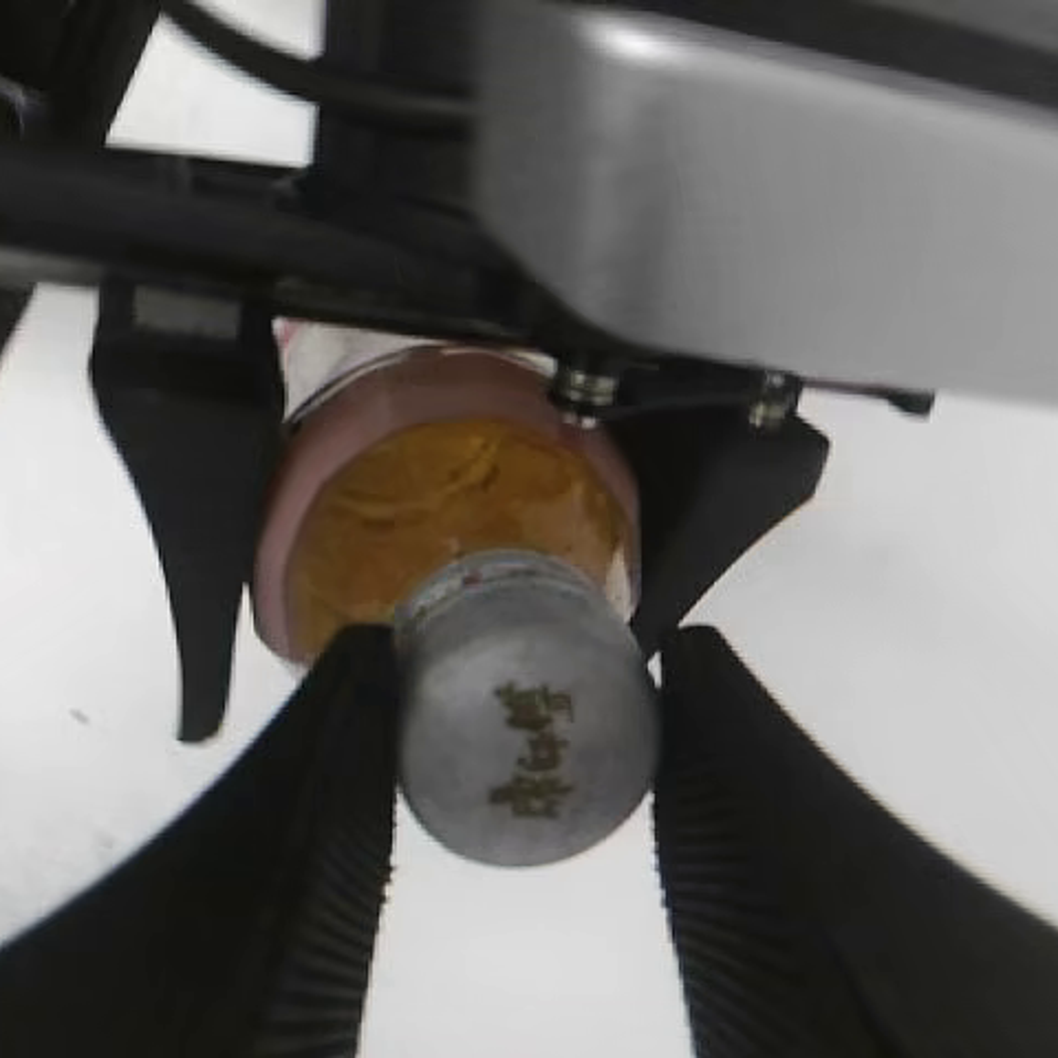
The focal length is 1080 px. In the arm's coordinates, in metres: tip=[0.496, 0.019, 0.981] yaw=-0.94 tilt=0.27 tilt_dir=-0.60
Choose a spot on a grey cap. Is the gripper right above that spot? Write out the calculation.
Grey cap: pixel (527, 748)
Spot straight below the gripper: (530, 714)
Gap right in the picture ≈ -0.004 m
Gap up in the picture ≈ 0.004 m
Picture right, in the arm's axes = (cos(yaw), sin(yaw)) = (cos(-0.94), sin(-0.94)) = (0.590, -0.808)
Picture up, in the arm's axes = (-sin(yaw), cos(yaw)) = (0.808, 0.590)
Move = gap right × picture right + gap up × picture up = -0.004 × (0.590, -0.808) + 0.004 × (0.808, 0.590) = (0.001, 0.006) m
Goal = tip + move = (0.496, 0.019) + (0.001, 0.006) = (0.497, 0.025) m
Length of the move = √(0.001² + 0.006²) = 0.006 m
Lined up (within 0.02 m)? 0.006 < 0.02, so yes
